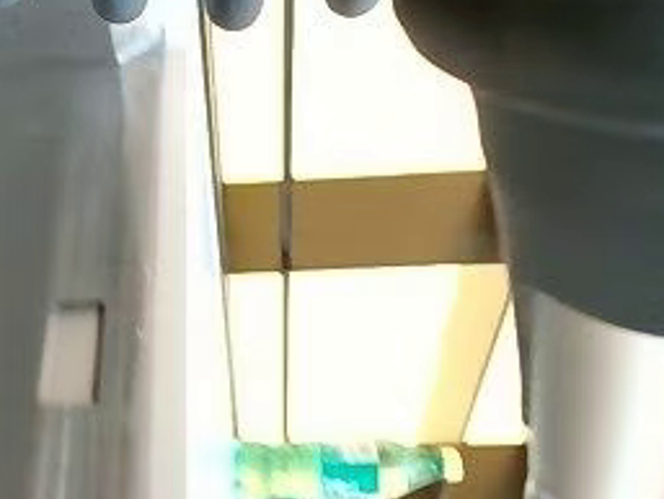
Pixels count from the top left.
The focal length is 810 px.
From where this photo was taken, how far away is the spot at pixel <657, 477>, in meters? 0.074
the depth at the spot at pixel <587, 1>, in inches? 2.1
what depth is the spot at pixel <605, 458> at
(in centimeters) 7.6
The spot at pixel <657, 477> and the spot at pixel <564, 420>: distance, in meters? 0.008
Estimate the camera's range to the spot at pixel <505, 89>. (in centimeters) 6.0
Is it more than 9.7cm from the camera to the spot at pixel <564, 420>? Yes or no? No.
